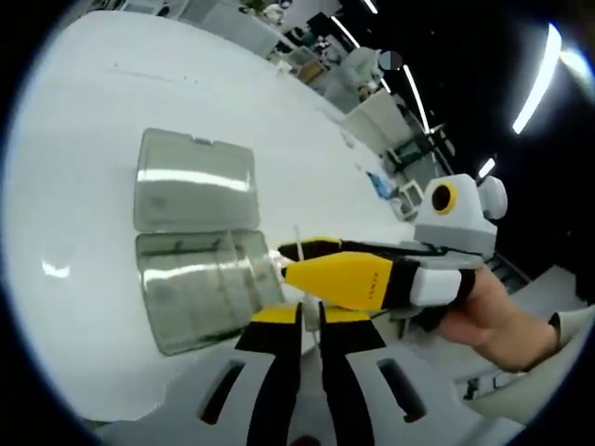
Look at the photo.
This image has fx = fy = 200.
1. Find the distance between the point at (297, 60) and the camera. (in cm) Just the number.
219.4
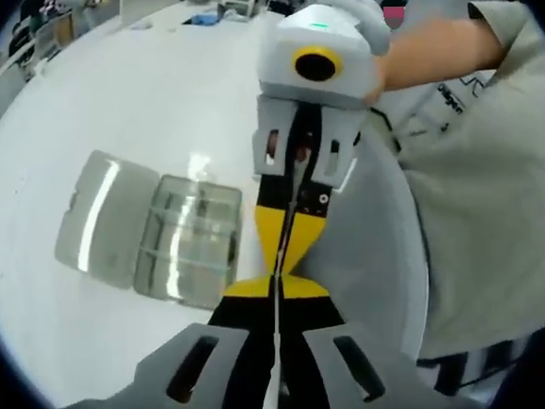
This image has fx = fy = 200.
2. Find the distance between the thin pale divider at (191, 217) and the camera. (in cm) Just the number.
28.4
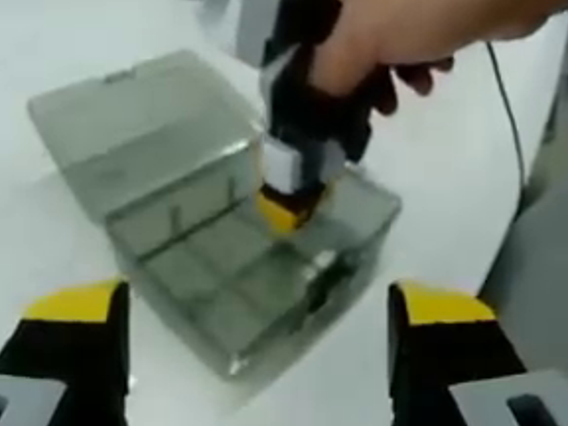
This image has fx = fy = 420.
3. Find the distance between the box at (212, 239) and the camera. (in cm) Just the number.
30.0
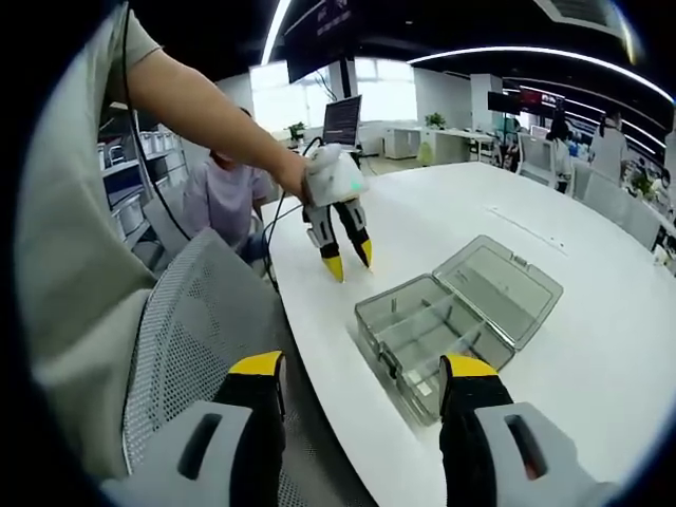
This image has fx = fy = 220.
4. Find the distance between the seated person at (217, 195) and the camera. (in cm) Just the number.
75.3
